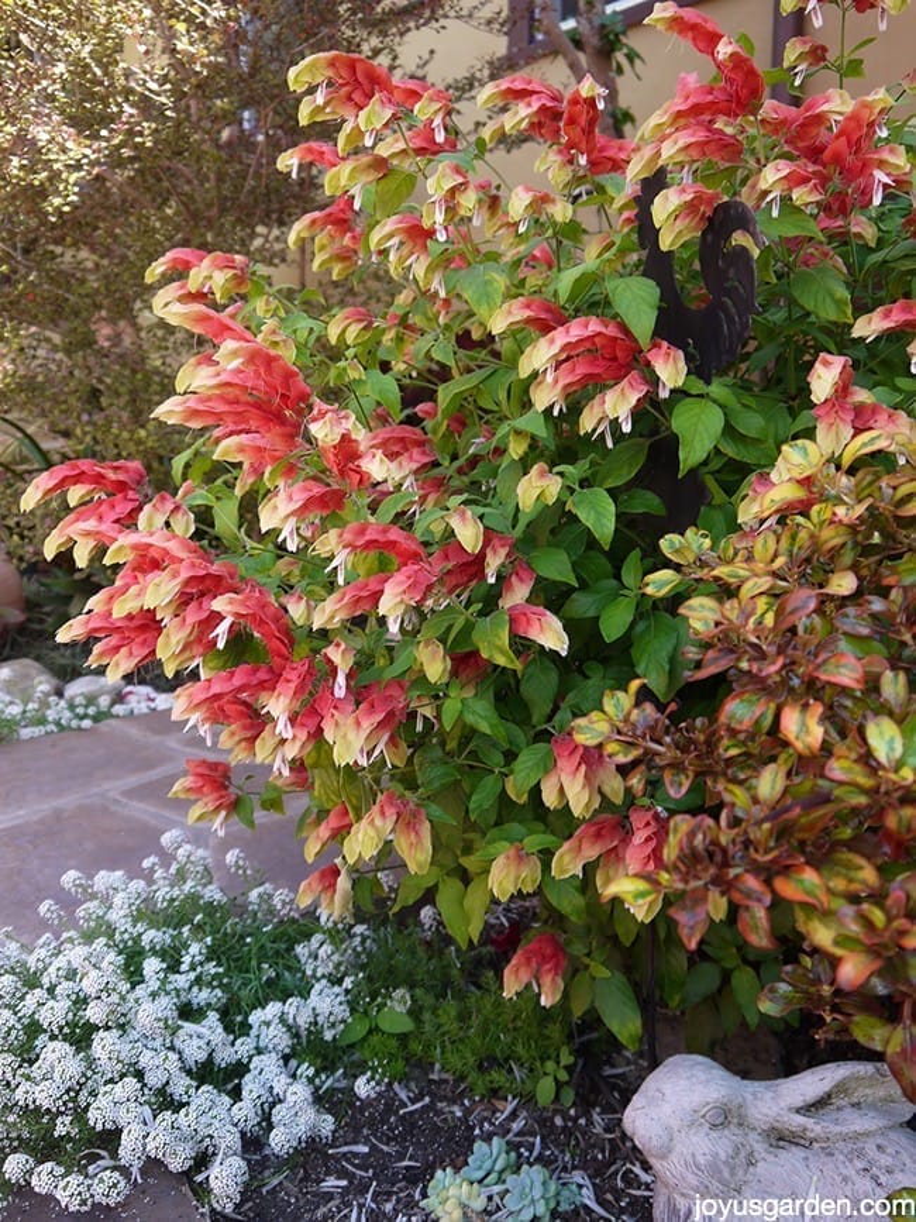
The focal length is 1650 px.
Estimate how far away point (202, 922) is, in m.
2.194
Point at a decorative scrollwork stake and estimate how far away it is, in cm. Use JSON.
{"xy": [720, 282], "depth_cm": 167.0}
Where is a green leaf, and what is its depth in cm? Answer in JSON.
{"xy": [660, 651], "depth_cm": 166.0}
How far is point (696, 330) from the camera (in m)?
1.702
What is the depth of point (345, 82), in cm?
177.4
